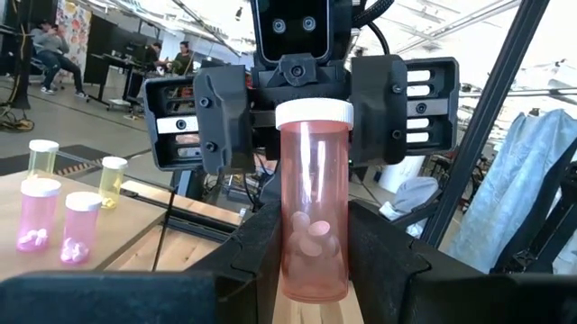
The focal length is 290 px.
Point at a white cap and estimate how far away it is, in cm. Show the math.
Location: (307, 109)
Edge pixels: (275, 113), (352, 113)
Size in the image = 352 - 275 = 77 px
Actual size: about 2.6 cm
Distance from the camera = focal length * actual size / size in the image = 290 * 2.6 / 77 = 9.8 cm
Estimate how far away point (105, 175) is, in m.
0.354
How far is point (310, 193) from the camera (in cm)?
9.4
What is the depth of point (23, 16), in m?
3.439
